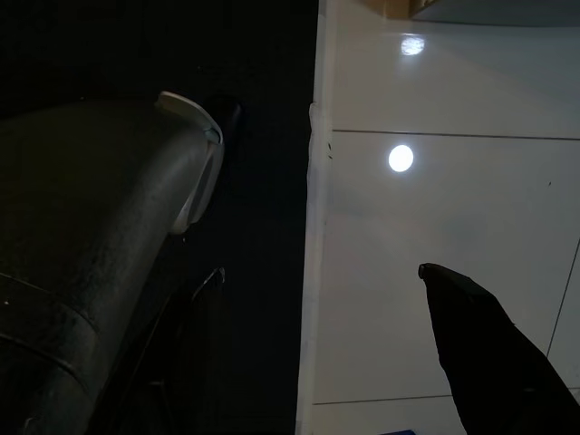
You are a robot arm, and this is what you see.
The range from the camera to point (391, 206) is 667 millimeters.
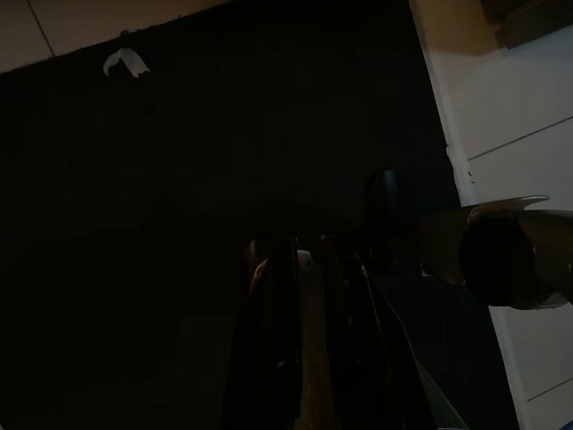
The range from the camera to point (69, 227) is 590 millimeters.
